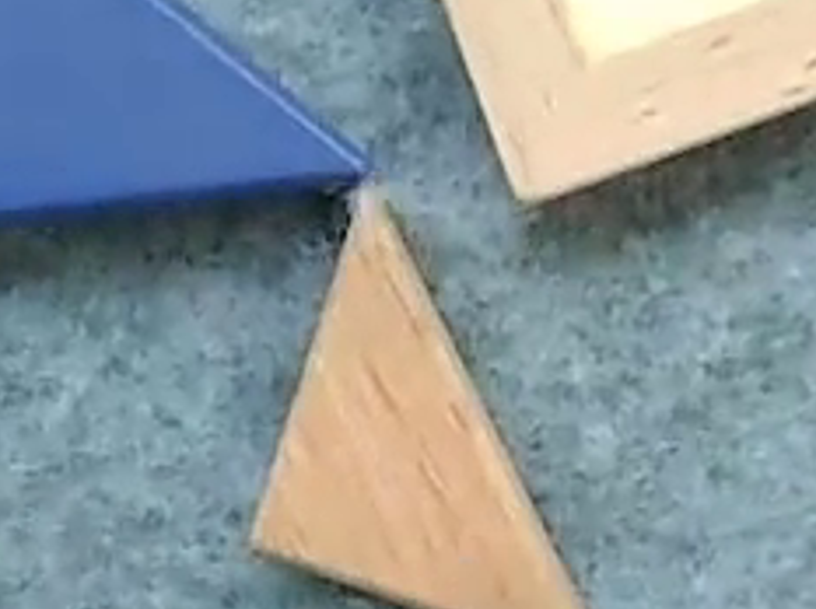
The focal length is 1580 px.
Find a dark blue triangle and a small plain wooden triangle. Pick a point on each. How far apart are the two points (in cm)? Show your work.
Dark blue triangle: at (1, 19), depth ≈ 14.1 cm
Small plain wooden triangle: at (404, 453), depth ≈ 14.4 cm
Gap in the image plane ≈ 5.2 cm
Depth gap = 14.4 − 14.1 = 0.3 cm
Total distance = √(gap in the image plane² + depth gap²) = √(5.2² + 0.3²) = 5.2 cm
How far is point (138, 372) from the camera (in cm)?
15.4
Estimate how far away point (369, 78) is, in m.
0.15
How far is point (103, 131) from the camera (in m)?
0.14
